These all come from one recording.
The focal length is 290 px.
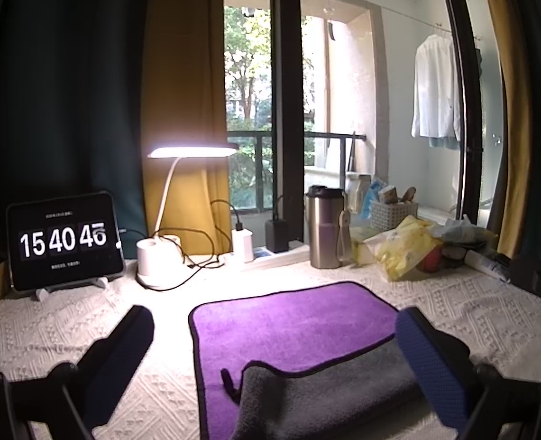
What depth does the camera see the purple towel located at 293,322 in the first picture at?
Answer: 39.0 cm.
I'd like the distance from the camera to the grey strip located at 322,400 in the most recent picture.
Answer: 23.7 cm.
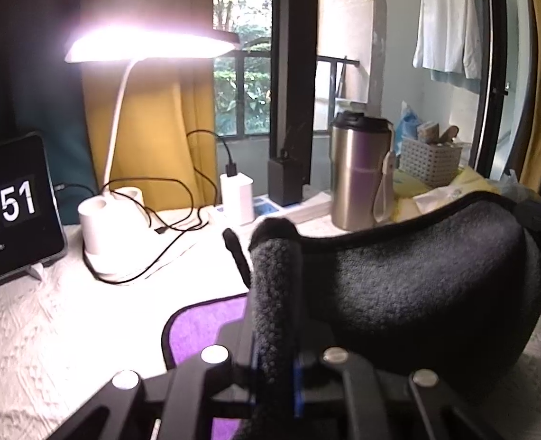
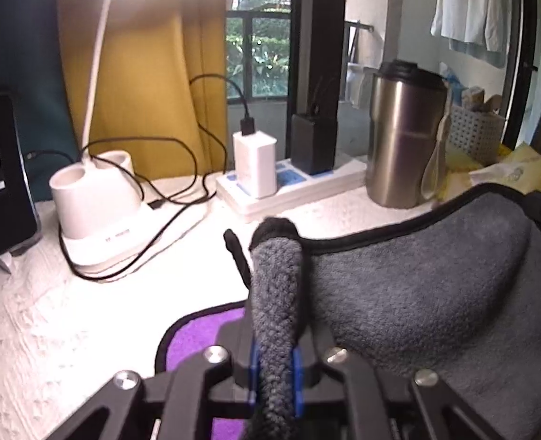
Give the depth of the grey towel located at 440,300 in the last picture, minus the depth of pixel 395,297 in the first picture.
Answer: -31.4 cm.
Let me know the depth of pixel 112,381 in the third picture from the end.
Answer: 7.1 cm.
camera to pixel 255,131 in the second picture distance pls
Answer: 233.4 cm.
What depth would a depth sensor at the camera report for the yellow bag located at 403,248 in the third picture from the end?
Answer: 49.5 cm.
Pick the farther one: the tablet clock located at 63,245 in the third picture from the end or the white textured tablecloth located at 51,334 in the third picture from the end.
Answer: The tablet clock.
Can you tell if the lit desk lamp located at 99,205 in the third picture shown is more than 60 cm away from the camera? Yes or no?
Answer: No.
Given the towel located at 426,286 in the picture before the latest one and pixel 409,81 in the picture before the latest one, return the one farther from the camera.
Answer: Pixel 409,81 in the picture before the latest one.
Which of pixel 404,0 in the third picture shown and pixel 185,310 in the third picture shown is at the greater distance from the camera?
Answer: Pixel 404,0 in the third picture shown.
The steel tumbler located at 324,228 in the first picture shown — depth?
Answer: 57.0 cm.
